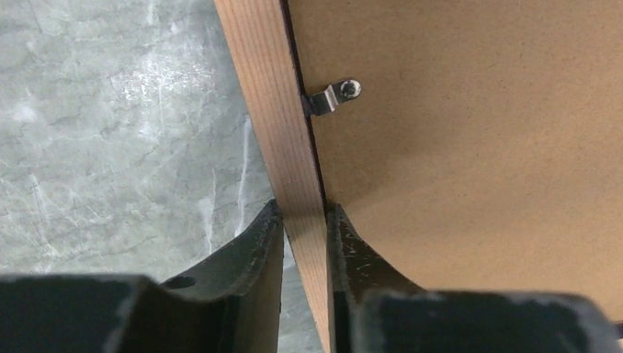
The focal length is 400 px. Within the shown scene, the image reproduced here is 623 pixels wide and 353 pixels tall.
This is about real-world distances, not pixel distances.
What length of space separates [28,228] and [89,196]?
32 millimetres

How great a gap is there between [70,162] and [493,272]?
0.614ft

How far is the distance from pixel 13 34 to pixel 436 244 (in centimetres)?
16.7

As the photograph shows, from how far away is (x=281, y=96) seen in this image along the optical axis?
113mm

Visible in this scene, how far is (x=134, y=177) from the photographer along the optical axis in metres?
0.145

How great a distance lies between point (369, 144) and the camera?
13.8 centimetres

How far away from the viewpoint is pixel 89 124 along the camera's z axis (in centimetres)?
12.9

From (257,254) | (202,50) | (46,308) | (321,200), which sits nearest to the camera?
(46,308)

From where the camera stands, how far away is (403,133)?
5.35 inches

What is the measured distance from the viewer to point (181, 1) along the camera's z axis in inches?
4.17

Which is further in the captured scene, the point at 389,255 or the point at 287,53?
the point at 389,255

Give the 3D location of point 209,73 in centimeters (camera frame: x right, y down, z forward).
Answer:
(-3.1, -3.1, 12.0)

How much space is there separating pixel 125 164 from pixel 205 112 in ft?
0.120

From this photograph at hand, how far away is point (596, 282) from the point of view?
0.667 ft

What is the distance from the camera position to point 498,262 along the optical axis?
0.611 feet

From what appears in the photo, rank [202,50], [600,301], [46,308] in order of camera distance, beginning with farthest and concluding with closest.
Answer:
[600,301], [202,50], [46,308]

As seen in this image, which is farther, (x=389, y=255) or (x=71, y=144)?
(x=389, y=255)

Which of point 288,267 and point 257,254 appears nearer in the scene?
point 257,254

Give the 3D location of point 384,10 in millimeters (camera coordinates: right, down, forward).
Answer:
(21, -46, 108)

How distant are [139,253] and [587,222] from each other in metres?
0.196

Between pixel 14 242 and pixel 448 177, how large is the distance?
173 mm

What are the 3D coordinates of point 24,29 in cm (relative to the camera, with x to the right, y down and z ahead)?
(-7.8, -4.0, 10.8)

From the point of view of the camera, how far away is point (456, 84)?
0.124 m
